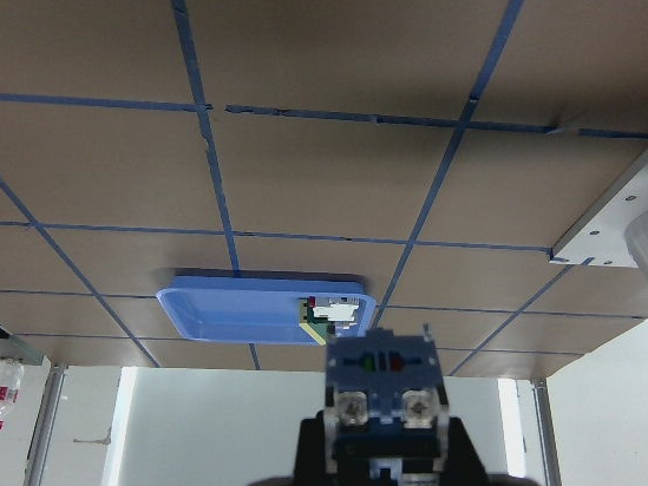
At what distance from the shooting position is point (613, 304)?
0.913 meters

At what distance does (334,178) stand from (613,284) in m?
0.517

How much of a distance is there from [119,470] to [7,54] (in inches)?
88.63

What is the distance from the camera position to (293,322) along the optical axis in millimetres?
1010

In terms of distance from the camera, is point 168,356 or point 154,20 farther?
point 168,356

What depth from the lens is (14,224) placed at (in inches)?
27.51

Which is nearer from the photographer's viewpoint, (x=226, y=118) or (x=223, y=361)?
(x=226, y=118)

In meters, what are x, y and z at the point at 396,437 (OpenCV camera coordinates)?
(0.018, 0.049, 0.136)

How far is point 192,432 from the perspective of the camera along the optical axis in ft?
7.788

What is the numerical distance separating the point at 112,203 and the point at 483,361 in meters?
0.916

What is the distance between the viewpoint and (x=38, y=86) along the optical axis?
0.477m

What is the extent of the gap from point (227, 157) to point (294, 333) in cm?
52.7

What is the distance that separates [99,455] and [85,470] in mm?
75

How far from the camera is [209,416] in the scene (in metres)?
2.401

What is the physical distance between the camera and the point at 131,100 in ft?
1.610

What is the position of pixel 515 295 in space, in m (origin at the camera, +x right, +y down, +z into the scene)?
(0.311, 0.085, 0.883)

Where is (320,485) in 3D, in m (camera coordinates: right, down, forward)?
(-0.001, 0.054, 0.121)

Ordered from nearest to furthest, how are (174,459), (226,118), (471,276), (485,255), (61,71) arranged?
(61,71) → (226,118) → (485,255) → (471,276) → (174,459)

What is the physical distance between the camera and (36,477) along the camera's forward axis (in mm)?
1205

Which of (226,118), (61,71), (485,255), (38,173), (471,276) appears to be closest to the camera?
(61,71)

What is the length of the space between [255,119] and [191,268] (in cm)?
35.9

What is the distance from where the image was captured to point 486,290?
86.9 centimetres

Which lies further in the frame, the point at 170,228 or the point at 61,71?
the point at 170,228
